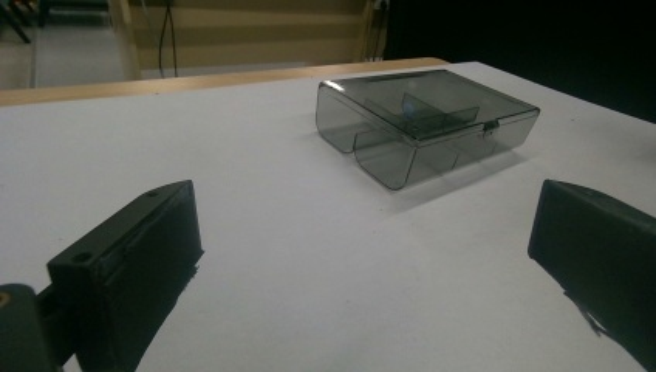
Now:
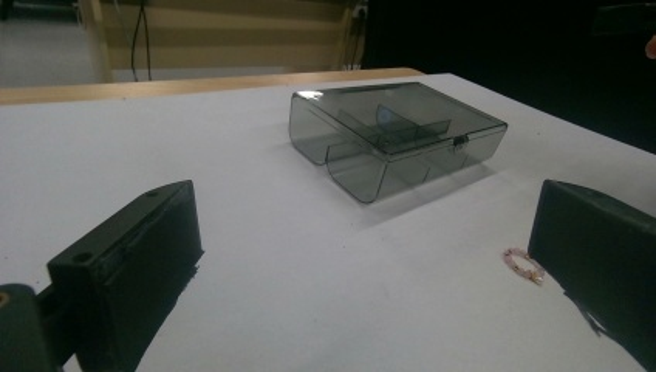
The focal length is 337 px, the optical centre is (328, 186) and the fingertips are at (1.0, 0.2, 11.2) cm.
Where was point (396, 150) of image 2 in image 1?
[424, 136]
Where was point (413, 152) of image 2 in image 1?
[442, 138]
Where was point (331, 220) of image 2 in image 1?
[360, 207]
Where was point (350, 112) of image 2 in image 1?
[376, 101]
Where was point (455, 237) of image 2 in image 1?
[486, 224]
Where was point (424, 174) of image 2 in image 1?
[453, 161]
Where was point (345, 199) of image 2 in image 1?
[373, 186]
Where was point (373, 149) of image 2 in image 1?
[402, 135]
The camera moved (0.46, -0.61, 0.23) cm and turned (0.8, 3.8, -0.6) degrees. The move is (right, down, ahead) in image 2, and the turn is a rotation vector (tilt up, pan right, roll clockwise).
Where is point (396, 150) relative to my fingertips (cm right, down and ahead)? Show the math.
In image 1: (424, 136)
Lens distortion: small
Corrected for the turn = (424, 136) rotated by (-0.8, -3.8, 0.6) degrees = (401, 142)
Shift in y = 142 - 150 = -8 px, too small to triangulate
Depth by eye ≈ 23.9 cm
Right of the camera = (x - centre x) * depth / focal length = (396 - 328) * 23.9 / 337 = 4.8 cm
Down from the camera = (y - centre y) * depth / focal length = (150 - 186) * 23.9 / 337 = -2.6 cm
Offset = (right, down, depth) - fingertips = (4.8, -2.6, 23.9) - (1.0, 0.2, 11.2) = (3.8, -2.8, 12.7) cm
Would the fingertips close on that exact spot? no
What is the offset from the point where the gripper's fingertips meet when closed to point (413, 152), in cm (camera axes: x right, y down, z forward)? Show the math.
In image 1: (442, 138)
Lens distortion: small
Corrected for the turn = (442, 138) rotated by (-0.8, -3.8, 0.6) degrees = (418, 145)
Shift in y = 145 - 152 = -7 px, too small to triangulate
Depth by eye ≈ 24.8 cm
Right of the camera = (x - centre x) * depth / focal length = (413 - 328) * 24.8 / 337 = 6.3 cm
Down from the camera = (y - centre y) * depth / focal length = (152 - 186) * 24.8 / 337 = -2.5 cm
Offset = (right, down, depth) - fingertips = (6.3, -2.5, 24.8) - (1.0, 0.2, 11.2) = (5.3, -2.7, 13.6) cm
Would the fingertips close on that exact spot? no
